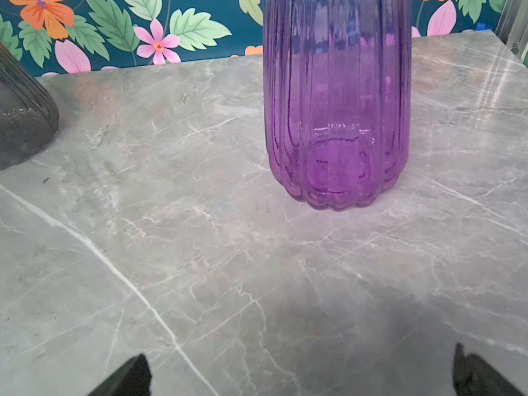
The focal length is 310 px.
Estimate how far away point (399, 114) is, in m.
0.18
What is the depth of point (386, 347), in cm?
17.5
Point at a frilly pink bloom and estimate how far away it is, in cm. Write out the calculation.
Location: (156, 46)
Edge pixels: (142, 44), (179, 39)
Size in the image = √((179 - 142)² + (44 - 39)²) = 37 px
Physical size ≈ 4.9 cm
Depth = focal length · physical size / size in the image = 310 · 4.9 / 37 = 41.1 cm
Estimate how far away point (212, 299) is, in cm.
20.1
